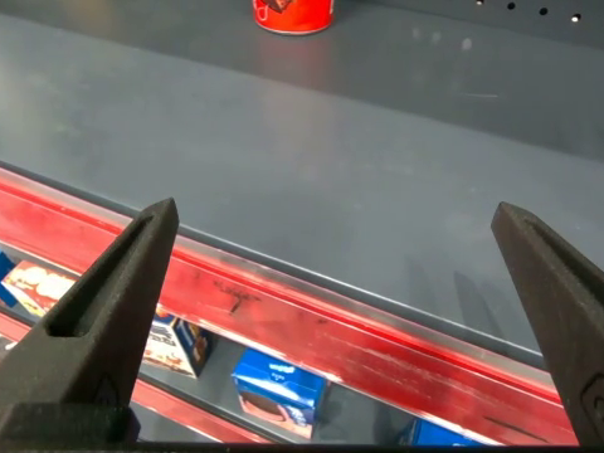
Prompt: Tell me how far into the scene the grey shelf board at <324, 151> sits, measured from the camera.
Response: The grey shelf board at <324, 151> sits about 22.3 cm away.

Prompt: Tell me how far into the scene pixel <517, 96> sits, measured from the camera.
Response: Pixel <517, 96> sits about 25.4 cm away.

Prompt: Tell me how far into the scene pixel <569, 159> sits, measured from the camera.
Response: Pixel <569, 159> sits about 21.9 cm away.

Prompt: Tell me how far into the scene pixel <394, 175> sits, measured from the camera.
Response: Pixel <394, 175> sits about 21.2 cm away.

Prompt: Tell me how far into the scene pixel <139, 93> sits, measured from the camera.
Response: Pixel <139, 93> sits about 25.5 cm away.

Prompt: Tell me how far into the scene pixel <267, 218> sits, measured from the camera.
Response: Pixel <267, 218> sits about 19.3 cm away.

